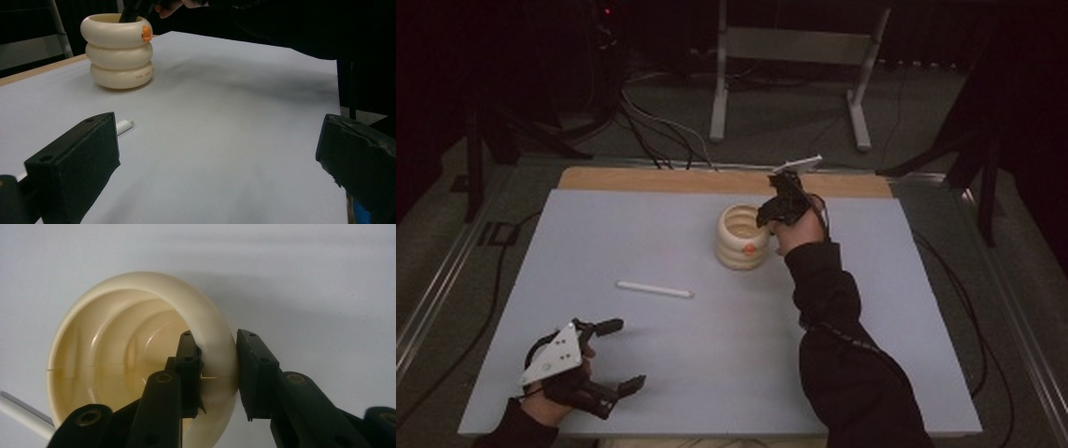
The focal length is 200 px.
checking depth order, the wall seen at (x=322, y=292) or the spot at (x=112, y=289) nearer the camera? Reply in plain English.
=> Measured from the camera, the closer of the wall seen at (x=322, y=292) and the spot at (x=112, y=289) is the spot at (x=112, y=289).
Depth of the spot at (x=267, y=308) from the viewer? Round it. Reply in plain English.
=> The spot at (x=267, y=308) is at a depth of 0.18 m.
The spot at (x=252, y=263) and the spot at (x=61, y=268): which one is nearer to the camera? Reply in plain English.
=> Of the two, the spot at (x=252, y=263) and the spot at (x=61, y=268), the one nearest the camera is the spot at (x=252, y=263).
